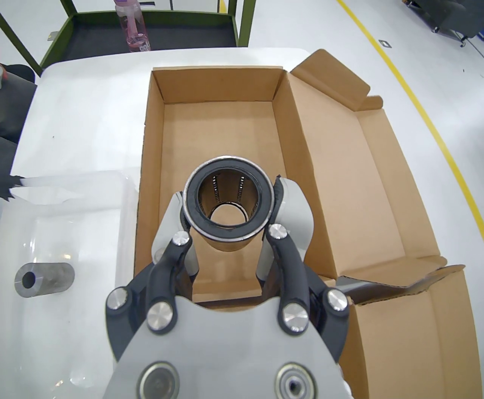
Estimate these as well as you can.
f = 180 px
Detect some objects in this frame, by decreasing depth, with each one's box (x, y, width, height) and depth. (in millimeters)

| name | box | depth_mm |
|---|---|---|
| green metal cart | [0, 0, 256, 76] | 643 |
| pink water bottle | [114, 0, 36, 52] | 502 |
| brown cardboard box | [135, 50, 345, 348] | 268 |

